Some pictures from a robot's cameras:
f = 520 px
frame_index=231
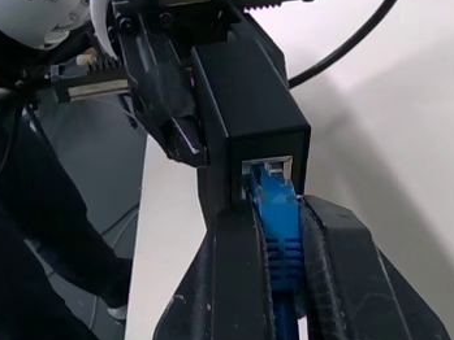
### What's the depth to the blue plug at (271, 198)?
91 mm

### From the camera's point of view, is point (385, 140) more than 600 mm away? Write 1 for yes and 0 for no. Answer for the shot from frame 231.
0

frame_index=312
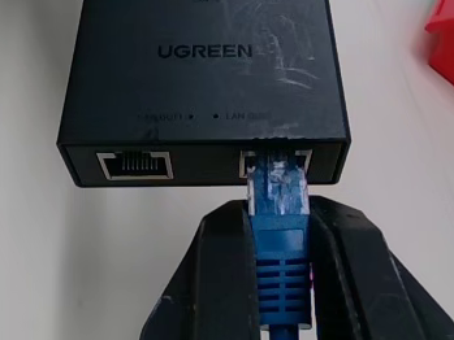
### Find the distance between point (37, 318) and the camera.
158 mm

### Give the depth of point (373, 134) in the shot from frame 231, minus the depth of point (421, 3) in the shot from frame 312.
-224 mm

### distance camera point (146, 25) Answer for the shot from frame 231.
163 mm

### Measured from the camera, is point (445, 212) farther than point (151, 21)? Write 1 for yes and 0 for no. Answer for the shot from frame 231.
1

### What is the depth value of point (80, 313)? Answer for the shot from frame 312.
165 mm

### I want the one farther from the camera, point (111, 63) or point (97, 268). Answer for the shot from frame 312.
Point (97, 268)

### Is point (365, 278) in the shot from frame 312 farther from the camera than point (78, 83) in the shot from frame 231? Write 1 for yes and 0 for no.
0

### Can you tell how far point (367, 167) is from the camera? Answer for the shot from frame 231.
254 mm

